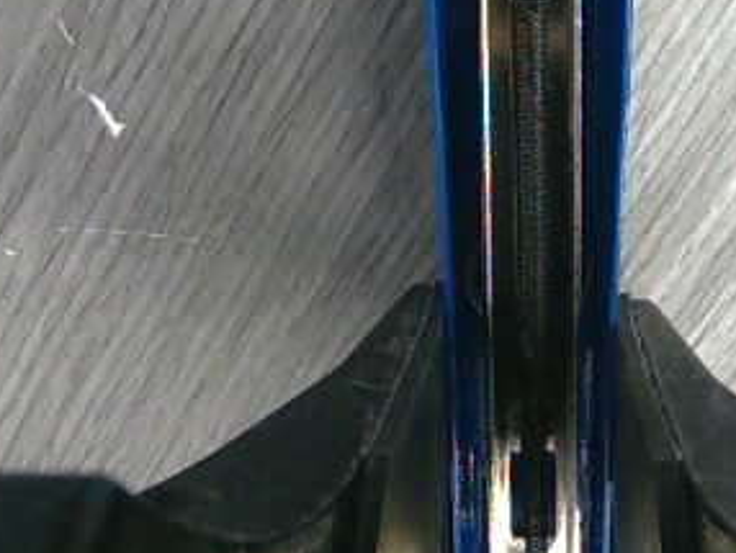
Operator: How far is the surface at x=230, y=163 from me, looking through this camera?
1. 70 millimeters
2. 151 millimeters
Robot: 2
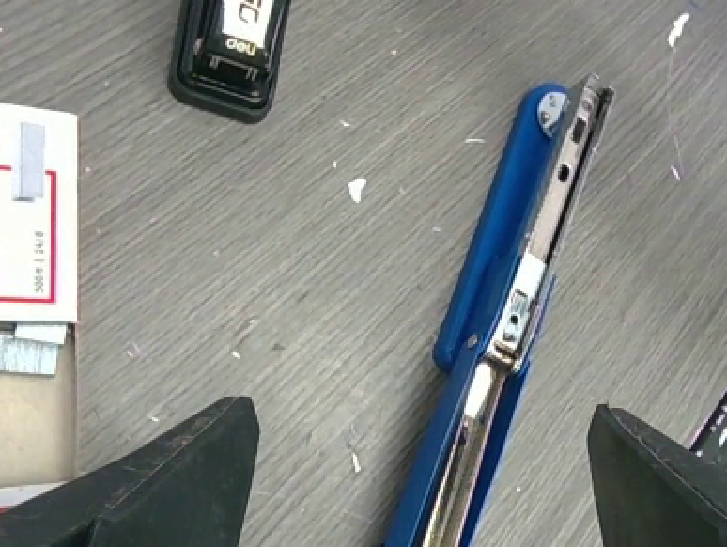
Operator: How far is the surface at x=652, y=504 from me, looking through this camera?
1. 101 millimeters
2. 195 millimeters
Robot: 1
